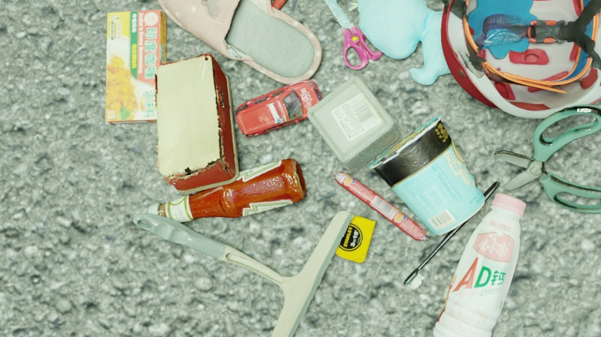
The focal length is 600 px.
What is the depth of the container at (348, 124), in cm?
74.8
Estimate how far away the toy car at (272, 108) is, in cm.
78.5
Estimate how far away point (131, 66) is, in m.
0.816
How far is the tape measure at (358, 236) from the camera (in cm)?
77.2
